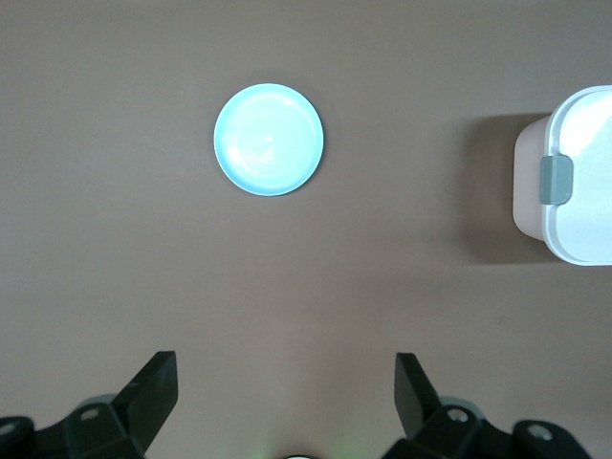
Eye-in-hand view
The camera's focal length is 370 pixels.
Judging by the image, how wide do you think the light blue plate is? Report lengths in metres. 0.183 meters
